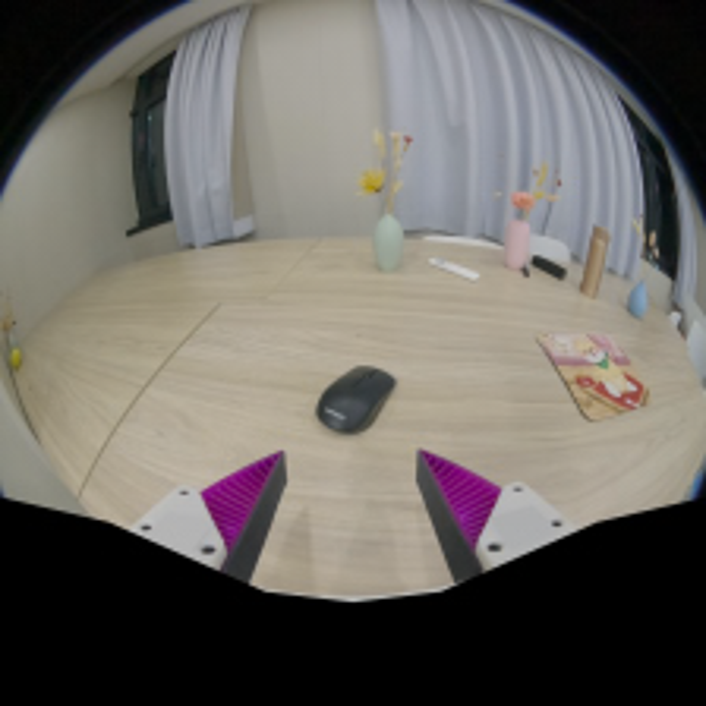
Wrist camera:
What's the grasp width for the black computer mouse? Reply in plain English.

That'd be about 54 mm.

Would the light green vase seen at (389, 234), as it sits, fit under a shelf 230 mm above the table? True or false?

true

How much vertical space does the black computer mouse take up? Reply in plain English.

I'd say 33 mm.

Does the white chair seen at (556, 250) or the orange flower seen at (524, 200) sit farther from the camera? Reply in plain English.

The white chair is more distant.

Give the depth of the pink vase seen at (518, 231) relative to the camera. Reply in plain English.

Maybe 588 mm.

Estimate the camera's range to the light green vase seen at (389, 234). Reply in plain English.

That's 560 mm.

